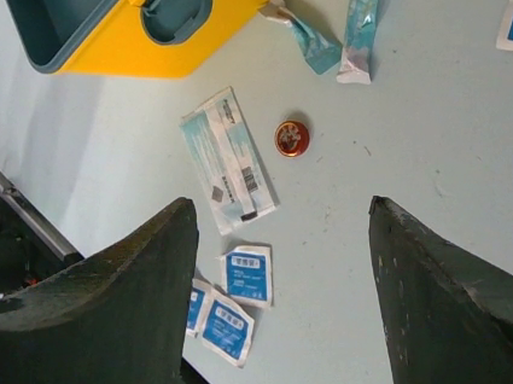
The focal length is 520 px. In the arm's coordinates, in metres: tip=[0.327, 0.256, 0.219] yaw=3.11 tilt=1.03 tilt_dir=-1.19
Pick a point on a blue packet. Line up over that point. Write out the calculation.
Blue packet: pixel (363, 9)
Spot straight below the gripper: (464, 180)
Gap right in the picture ≈ -0.060 m
Gap up in the picture ≈ 0.111 m
Picture right, in the arm's axes = (cos(yaw), sin(yaw)) = (cos(3.11), sin(3.11)) = (-1.000, 0.032)
Picture up, in the arm's axes = (-sin(yaw), cos(yaw)) = (-0.032, -1.000)
Move = gap right × picture right + gap up × picture up = -0.060 × (-1.000, 0.032) + 0.111 × (-0.032, -1.000) = (0.056, -0.113) m
New position = tip + move = (0.327, 0.256) + (0.056, -0.113) = (0.383, 0.143) m
Distance to move = √(0.056² + (-0.113)²) = 0.126 m
Lined up before the move (within 0.02 m)? 0.126 ≥ 0.02, so no
